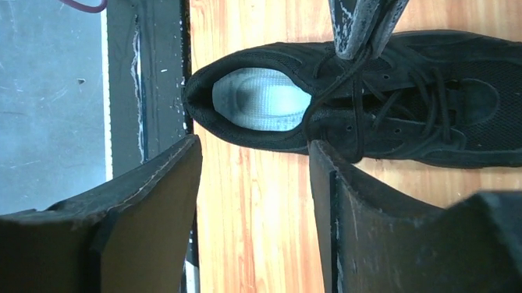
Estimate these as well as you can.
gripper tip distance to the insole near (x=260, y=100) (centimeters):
14.0
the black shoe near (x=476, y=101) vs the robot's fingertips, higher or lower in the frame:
higher
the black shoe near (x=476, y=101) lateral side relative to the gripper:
right
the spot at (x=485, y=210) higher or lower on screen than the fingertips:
lower
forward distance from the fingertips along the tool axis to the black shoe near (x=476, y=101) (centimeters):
4.9
